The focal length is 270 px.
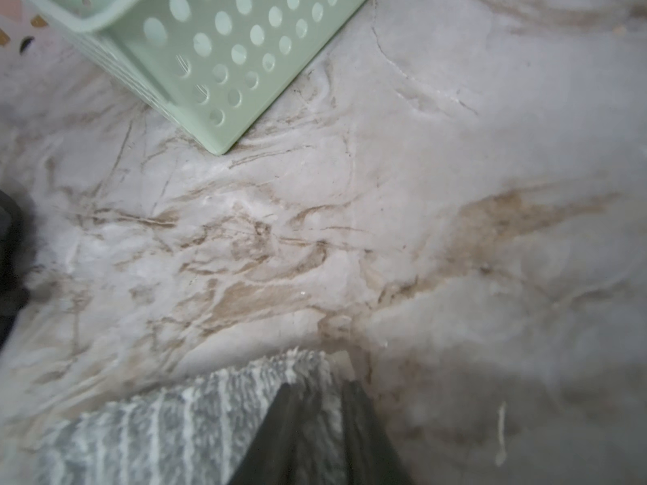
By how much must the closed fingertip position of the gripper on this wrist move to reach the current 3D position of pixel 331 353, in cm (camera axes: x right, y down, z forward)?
(0.4, -0.8, 1.6)

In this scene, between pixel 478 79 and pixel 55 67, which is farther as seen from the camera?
pixel 55 67

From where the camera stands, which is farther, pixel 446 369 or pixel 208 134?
pixel 208 134

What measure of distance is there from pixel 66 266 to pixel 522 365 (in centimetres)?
25.2

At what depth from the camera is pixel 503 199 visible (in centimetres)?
11.6

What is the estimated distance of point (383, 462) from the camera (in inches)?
2.42

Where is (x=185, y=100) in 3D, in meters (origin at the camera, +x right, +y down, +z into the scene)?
(-0.070, -0.067, 0.137)

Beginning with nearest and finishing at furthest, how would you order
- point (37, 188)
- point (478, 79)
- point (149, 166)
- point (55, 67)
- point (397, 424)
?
point (397, 424)
point (478, 79)
point (149, 166)
point (37, 188)
point (55, 67)

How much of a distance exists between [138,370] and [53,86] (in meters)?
0.346

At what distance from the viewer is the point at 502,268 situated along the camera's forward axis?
106 mm

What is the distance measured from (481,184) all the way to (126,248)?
7.89 inches

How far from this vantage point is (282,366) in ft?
0.338

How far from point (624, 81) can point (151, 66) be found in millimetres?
209

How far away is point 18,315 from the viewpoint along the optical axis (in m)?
0.172

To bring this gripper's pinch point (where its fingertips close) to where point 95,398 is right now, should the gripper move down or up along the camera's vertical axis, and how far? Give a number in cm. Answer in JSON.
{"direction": "down", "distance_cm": 2.2}

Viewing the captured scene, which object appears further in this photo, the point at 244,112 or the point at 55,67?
the point at 55,67

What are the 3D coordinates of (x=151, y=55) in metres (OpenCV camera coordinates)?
(-0.074, -0.074, 0.115)

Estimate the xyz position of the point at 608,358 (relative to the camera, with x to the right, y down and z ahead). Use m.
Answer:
(0.091, 0.035, 0.088)

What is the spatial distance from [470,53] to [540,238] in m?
0.107

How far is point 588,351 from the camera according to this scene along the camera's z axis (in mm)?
90

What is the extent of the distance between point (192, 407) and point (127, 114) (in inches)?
9.25

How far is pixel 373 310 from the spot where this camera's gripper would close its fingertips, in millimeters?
36

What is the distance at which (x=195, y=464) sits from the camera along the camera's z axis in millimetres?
97

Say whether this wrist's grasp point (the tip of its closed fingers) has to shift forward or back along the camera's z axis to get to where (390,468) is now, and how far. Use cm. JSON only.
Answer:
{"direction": "back", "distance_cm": 3.5}

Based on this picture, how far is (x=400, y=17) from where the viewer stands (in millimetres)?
179

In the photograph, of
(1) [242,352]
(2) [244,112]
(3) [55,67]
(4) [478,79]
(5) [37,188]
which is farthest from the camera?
(3) [55,67]

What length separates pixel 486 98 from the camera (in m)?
0.137
